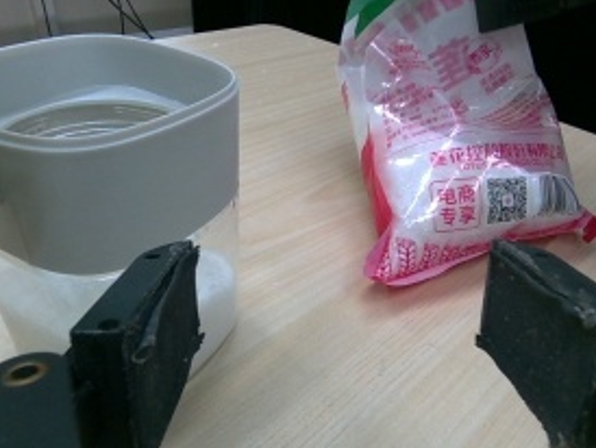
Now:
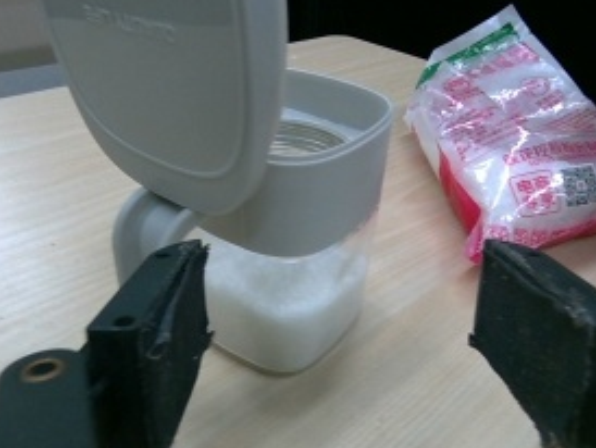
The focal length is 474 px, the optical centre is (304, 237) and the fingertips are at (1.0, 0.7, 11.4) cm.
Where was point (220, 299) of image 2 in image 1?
[27, 326]
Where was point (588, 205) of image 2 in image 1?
[510, 222]
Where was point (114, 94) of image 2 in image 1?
out of view
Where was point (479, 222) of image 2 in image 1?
[389, 230]
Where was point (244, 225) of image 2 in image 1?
[20, 233]
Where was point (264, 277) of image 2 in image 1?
[63, 299]
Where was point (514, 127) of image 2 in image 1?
[451, 117]
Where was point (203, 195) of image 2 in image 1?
out of view
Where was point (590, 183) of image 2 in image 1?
[518, 198]
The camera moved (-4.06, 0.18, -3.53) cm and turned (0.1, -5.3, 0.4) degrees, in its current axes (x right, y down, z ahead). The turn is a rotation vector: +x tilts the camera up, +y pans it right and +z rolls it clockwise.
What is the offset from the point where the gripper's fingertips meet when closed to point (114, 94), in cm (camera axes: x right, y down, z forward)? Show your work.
Match in image 1: out of view, so can't triangulate
Depth ≈ 12.8 cm
Right of the camera = (x - centre x) × depth / focal length = (114 - 304) × 12.8 / 474 = -5.1 cm
Down from the camera = (y - centre y) × depth / focal length = (94 - 237) × 12.8 / 474 = -3.9 cm
From the fingertips = (right, down, depth) - fingertips = (-5.1, -3.9, 12.8) - (1.0, 0.7, 11.4) = (-6.1, -4.6, 1.4) cm
Would closing now pinch that exact spot? no
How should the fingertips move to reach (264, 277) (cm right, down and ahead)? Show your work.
Match in image 1: (63, 299)
Lens distortion: small
Corrected for the turn = (63, 299) rotated by (-0.1, 5.3, -0.4) degrees = (116, 299)
Parallax in x = 116 - 264 = -148 px
Pixels from centre = 116 - 304 = -188 px
Depth = (focal length × move right - pixels from centre × move ahead) / parallax = (474 × (-4.06) - (-188) × (-3.53)) / (-148) = (-1924.44 - 663.64) / (-148) = -2588.08 / (-148) = 17.5 cm
Right of the camera = (x - centre x) × depth / focal length = (264 - 304) × 17.5 / 474 = -1.5 cm
Down from the camera = (y - centre y) × depth / focal length = (277 - 237) × 17.5 / 474 = 1.5 cm
From the fingertips = (right, down, depth) - fingertips = (-1.5, 1.5, 17.5) - (1.0, 0.7, 11.4) = (-2.5, 0.8, 6.1) cm
Would closing now pinch that exact spot? no
